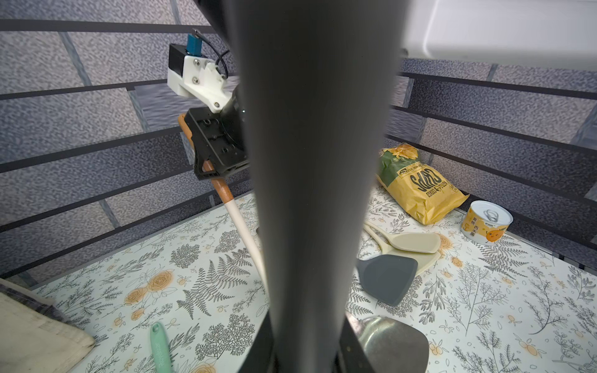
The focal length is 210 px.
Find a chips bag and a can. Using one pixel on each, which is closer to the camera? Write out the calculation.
Chips bag: pixel (421, 191), depth ≈ 54.3 cm
Can: pixel (488, 219), depth ≈ 44.7 cm
Comparison: 44.7 < 54.3
Answer: can
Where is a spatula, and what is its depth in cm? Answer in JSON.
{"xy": [419, 242], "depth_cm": 44.1}
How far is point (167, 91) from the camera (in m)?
0.437
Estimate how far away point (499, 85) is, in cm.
48.2
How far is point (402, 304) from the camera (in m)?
0.368
